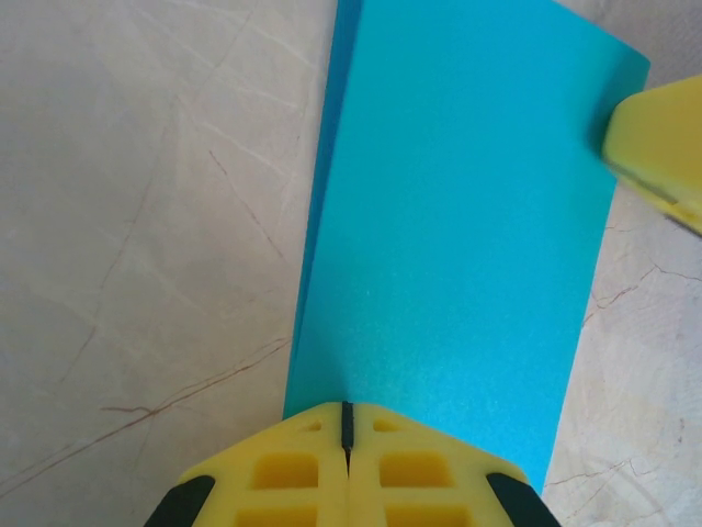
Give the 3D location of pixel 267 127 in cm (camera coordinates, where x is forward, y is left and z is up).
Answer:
(7.2, 1.3, 2.3)

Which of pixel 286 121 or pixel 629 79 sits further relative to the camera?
pixel 629 79

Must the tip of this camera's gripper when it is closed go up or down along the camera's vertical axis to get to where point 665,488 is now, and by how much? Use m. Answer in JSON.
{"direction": "down", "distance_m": 0.075}

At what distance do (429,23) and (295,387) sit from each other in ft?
0.25

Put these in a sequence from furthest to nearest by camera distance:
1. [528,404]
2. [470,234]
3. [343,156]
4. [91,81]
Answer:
[528,404] > [470,234] > [343,156] > [91,81]

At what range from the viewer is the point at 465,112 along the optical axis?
9.2 cm

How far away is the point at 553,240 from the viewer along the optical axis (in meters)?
0.12

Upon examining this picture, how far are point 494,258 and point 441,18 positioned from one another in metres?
0.06

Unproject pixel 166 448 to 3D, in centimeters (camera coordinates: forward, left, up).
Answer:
(7.5, 3.2, -3.2)

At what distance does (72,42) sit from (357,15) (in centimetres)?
4.5

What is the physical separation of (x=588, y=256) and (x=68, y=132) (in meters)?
0.13

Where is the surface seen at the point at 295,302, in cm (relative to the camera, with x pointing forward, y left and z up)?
(8.2, 0.9, -0.7)

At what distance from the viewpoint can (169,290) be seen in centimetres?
7.0

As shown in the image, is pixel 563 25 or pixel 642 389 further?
pixel 642 389

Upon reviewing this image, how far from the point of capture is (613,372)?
0.513 ft

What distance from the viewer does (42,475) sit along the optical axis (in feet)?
0.22

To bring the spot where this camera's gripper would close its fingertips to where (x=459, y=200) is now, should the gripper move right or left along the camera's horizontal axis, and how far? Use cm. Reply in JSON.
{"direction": "right", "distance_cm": 2.5}

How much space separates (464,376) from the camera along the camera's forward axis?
0.360 ft

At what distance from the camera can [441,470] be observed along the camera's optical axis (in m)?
0.07

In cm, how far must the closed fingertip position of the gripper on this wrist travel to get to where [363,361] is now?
1.5

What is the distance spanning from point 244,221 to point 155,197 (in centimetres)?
1.5

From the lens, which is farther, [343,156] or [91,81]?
[343,156]

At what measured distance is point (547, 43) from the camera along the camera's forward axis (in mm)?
99

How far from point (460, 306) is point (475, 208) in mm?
24

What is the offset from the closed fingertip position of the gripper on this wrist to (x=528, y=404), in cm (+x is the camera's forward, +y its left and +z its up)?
(3.4, -5.3, -0.6)

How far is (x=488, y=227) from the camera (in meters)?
0.10

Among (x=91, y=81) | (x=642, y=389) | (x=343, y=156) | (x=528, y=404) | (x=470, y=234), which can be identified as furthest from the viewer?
(x=642, y=389)
